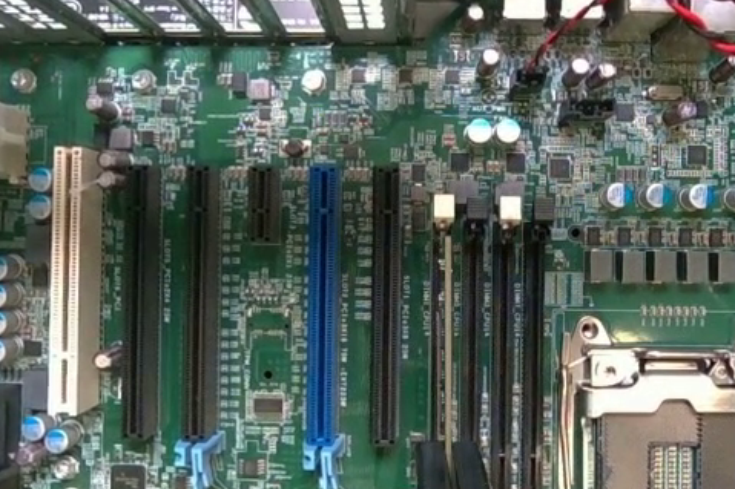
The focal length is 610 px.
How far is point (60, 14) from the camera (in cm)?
18.4
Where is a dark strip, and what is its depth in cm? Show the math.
Pixel: (385, 212)
Edge pixels: (384, 445), (388, 167)
Size in pixels = √((388 - 384)² + (445 - 167)²) = 278 px
True size ≈ 9.1 cm
Distance from the camera = focal length · true size / size in pixels = 610 · 9.1 / 278 = 20.0 cm
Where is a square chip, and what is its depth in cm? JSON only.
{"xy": [126, 488], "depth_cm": 20.5}
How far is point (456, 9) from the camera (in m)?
0.206
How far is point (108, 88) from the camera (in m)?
0.208
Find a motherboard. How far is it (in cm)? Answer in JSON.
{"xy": [310, 261], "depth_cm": 19.8}
